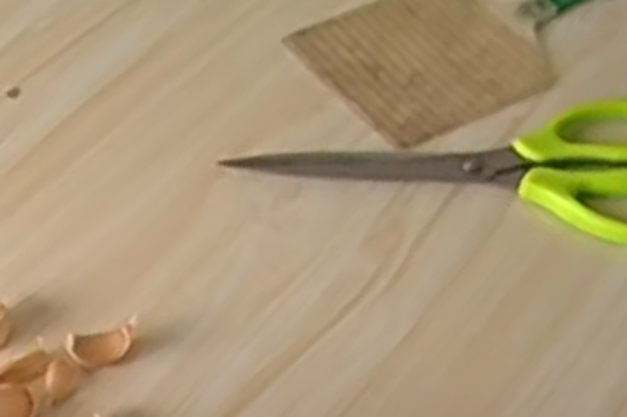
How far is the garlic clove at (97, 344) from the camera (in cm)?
49.6
